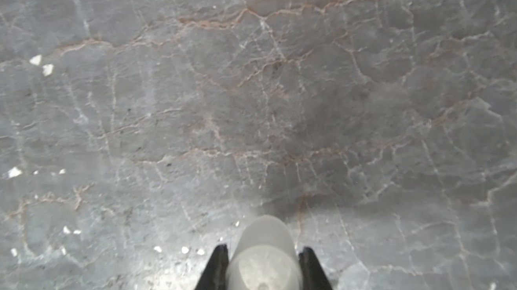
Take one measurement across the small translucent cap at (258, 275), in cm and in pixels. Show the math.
Real size: about 2.3 cm
Opposite edges: (226, 275), (301, 275)
Apparent size = 301 - 226 = 75 px
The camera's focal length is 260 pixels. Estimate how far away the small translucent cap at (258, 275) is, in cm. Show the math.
Distance = focal length * real size / apparent size = 260 * 2.3 / 75 = 8.0 cm
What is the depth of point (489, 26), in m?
0.108
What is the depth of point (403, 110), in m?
0.112
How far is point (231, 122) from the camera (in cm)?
12.0
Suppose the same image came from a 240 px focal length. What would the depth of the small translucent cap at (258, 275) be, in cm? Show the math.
Distance = focal length * real size / apparent size = 240 * 2.3 / 75 = 7.4 cm
